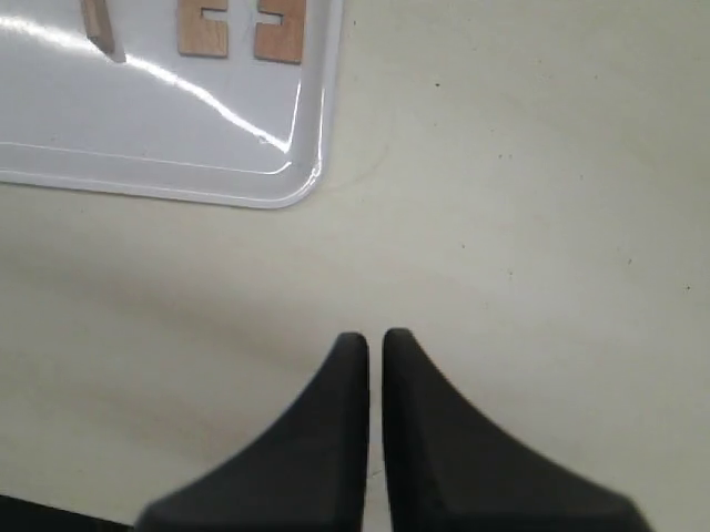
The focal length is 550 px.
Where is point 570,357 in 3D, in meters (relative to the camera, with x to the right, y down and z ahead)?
(0.138, 0.072, 0.351)

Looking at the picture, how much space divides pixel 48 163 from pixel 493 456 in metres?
0.296

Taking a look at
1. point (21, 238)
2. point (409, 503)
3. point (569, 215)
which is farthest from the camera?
point (569, 215)

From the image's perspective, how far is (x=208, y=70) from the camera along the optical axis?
30.6 centimetres

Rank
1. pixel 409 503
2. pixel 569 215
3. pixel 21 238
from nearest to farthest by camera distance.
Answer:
pixel 409 503 → pixel 21 238 → pixel 569 215

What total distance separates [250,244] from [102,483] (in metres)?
0.153

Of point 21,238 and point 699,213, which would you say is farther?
point 699,213

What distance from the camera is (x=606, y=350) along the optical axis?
1.164 feet

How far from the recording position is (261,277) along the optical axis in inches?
12.38

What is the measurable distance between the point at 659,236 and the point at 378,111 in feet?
0.662

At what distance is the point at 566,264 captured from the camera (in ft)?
1.144

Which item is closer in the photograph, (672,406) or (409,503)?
(409,503)

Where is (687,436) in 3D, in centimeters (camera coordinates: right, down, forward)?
(22.2, 12.8, 36.7)

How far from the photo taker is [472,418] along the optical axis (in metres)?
0.080

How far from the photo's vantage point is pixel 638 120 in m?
0.355

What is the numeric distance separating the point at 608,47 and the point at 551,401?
0.746 ft

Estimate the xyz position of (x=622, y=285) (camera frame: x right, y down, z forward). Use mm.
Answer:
(174, 27, 356)

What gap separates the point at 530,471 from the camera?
6.3cm

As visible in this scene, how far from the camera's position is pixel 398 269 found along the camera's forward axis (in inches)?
12.95

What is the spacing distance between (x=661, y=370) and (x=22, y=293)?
1.273ft

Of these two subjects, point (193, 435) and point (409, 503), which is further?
point (193, 435)

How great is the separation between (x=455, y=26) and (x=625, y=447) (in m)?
0.289

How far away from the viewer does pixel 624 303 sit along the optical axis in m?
0.356
